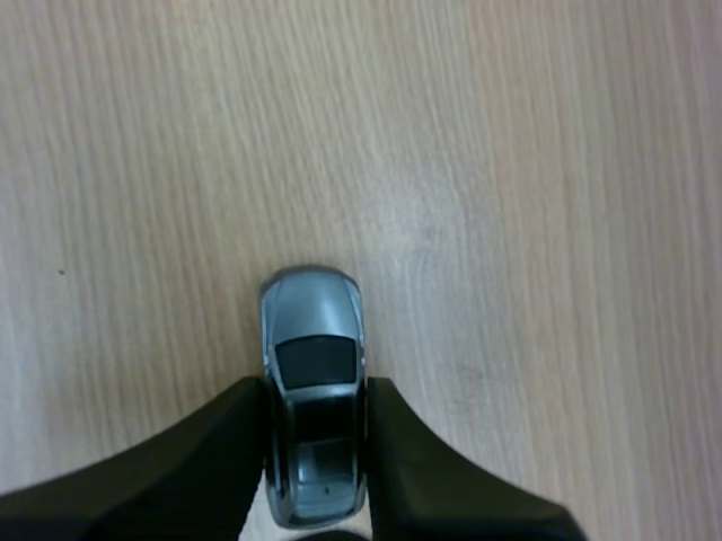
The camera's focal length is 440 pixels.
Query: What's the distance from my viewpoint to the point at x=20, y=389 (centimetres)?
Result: 12.3 centimetres.
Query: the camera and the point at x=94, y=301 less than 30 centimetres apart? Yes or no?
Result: Yes.
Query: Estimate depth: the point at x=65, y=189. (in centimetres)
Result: 11.7 centimetres.
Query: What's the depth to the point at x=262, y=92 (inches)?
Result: 4.8 inches.
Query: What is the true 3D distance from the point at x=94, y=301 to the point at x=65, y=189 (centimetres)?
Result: 3.1 centimetres.
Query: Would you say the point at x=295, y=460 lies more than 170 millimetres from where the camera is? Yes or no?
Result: No.
